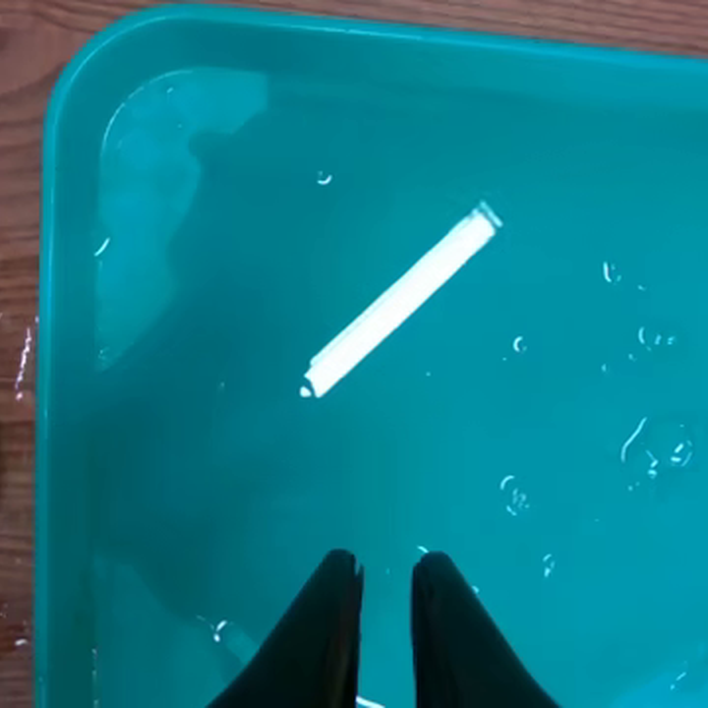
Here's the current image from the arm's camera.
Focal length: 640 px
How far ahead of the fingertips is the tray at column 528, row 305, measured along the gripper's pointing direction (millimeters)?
158
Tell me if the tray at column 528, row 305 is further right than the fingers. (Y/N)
Y.
